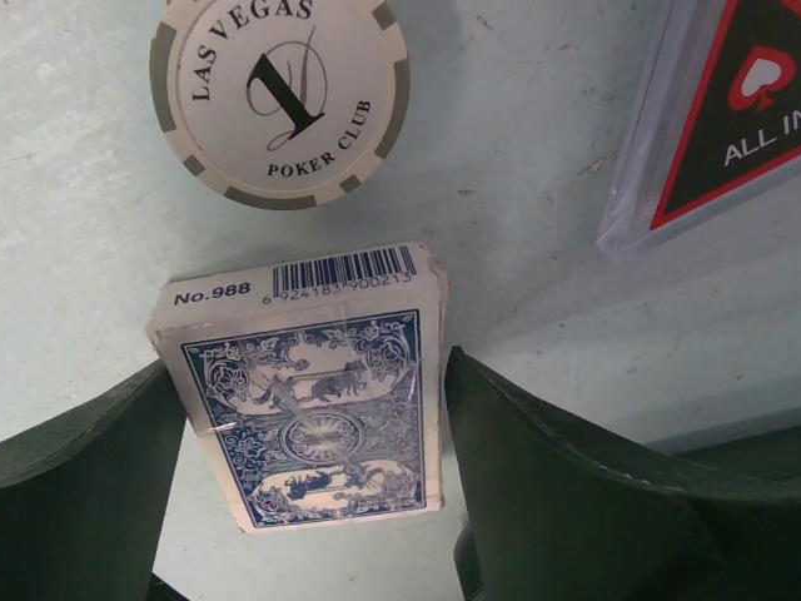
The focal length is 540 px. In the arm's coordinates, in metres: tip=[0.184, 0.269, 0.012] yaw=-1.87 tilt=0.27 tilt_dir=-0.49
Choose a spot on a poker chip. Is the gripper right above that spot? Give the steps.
Poker chip: pixel (282, 71)
Where the gripper would land: (315, 361)
Error right in the picture ≈ -0.005 m
Error up in the picture ≈ 0.082 m
Picture right, in the arm's axes = (cos(yaw), sin(yaw)) = (cos(-1.87), sin(-1.87)) = (-0.295, -0.956)
Picture up, in the arm's axes = (-sin(yaw), cos(yaw)) = (0.956, -0.295)
Move = error right × picture right + error up × picture up = -0.005 × (-0.295, -0.956) + 0.082 × (0.956, -0.295) = (0.080, -0.019) m
New position = tip + move = (0.184, 0.269) + (0.080, -0.019) = (0.264, 0.250) m
Length of the move = √(0.080² + (-0.019)²) = 0.082 m
Lined up (within 0.02 m)? 0.082 ≥ 0.02, so no
